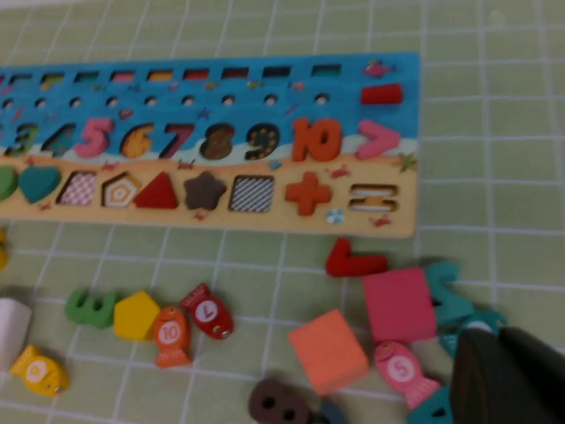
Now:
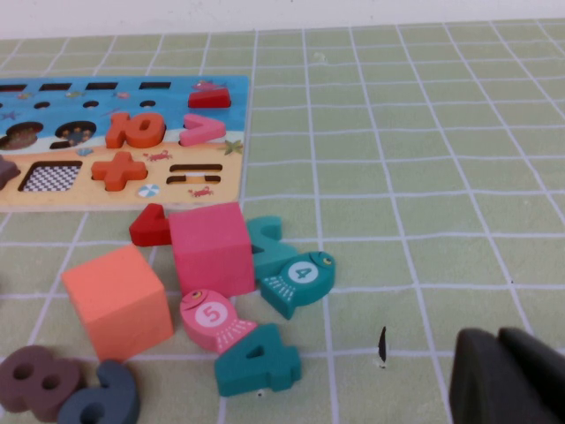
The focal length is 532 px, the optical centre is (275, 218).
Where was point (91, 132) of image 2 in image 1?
[275, 136]
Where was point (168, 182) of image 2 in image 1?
[350, 205]
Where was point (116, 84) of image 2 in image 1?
[289, 68]
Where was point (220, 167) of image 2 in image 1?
[396, 188]
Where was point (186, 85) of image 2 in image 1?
[356, 68]
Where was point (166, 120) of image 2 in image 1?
[342, 125]
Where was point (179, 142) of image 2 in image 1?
[356, 154]
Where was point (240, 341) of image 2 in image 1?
[426, 398]
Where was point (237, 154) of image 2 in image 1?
[411, 171]
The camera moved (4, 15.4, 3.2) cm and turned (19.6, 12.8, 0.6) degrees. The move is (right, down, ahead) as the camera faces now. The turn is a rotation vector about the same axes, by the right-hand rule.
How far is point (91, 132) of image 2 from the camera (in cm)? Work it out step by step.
Match in image 1: (275, 136)
Lens distortion: small
Without the rotation = (275, 136) rotated by (-19.6, -12.8, -0.6) degrees = (153, 322)
Parallax in y = 322 − 132 = 190 px
Pixels from centre = 322 − 218 = 104 px
Depth = (focal length × move down − pixels from centre × move ahead) / parallax = (532 × 15.4 − 104 × 3.2) / 190 = (8192.8 − 332.8) / 190 = 7860 / 190 = 41.4 cm
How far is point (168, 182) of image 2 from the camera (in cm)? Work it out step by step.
Match in image 1: (350, 205)
Lens distortion: small
Without the rotation = (350, 205) rotated by (-19.6, -12.8, -0.6) degrees = (231, 393)
Parallax in y = 393 − 182 = 211 px
Pixels from centre = 393 − 218 = 175 px
Depth = (focal length × move down − pixels from centre × move ahead) / parallax = (532 × 15.4 − 175 × 3.2) / 211 = (8192.8 − 560) / 211 = 7632.8 / 211 = 36.2 cm
